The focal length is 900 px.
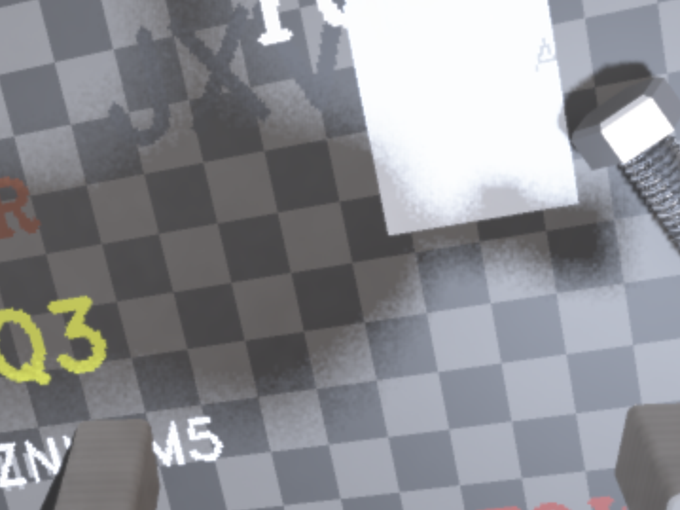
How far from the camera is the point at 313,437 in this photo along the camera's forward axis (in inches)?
8.72

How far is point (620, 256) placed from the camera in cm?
20.2

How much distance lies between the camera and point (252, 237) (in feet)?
0.688

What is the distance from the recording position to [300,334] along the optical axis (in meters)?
0.215

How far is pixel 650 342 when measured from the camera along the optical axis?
0.206 meters

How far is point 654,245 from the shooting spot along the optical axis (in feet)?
0.657

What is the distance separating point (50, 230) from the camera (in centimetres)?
21.5

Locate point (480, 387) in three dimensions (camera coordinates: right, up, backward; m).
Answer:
(0.032, -0.031, -0.213)

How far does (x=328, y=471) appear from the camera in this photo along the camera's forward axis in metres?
0.223

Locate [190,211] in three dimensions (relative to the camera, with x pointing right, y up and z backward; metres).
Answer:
(-0.035, 0.010, -0.210)
